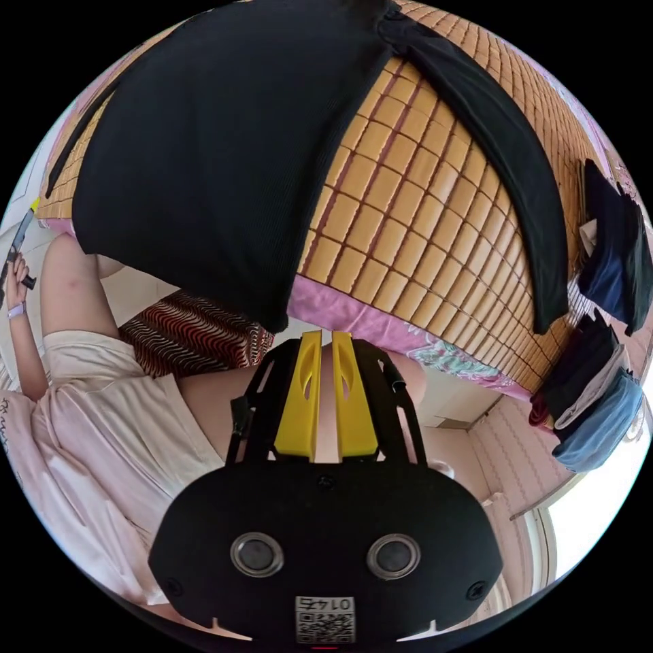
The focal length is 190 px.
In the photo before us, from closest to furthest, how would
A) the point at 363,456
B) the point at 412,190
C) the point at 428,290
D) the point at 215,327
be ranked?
the point at 363,456 → the point at 412,190 → the point at 428,290 → the point at 215,327

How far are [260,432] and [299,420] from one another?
0.015 m

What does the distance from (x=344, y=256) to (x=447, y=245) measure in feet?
0.326

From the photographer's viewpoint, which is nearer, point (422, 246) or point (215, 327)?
point (422, 246)

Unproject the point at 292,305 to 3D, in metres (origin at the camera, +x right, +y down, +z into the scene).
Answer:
(-0.036, -0.029, 0.198)

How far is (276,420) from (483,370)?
0.308 m

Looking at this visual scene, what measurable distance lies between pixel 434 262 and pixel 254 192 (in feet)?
0.546

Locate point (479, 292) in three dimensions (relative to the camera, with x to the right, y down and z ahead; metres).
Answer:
(0.167, -0.044, 0.164)

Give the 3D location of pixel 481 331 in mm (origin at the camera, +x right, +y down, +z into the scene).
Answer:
(192, -2, 188)

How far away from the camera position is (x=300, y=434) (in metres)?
0.061

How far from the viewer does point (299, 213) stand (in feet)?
0.420

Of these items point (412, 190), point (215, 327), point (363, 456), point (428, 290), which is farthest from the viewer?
point (215, 327)

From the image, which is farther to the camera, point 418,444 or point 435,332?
point 435,332

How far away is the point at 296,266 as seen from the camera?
151 mm

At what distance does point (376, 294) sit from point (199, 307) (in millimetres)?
411

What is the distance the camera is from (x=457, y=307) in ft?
0.570

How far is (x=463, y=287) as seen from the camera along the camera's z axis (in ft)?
0.532

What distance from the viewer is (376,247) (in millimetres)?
150

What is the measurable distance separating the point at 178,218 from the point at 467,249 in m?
0.273

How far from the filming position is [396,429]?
0.062 m

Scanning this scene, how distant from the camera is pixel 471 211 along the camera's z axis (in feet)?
0.417

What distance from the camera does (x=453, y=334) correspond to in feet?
0.623

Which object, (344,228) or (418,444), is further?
(344,228)
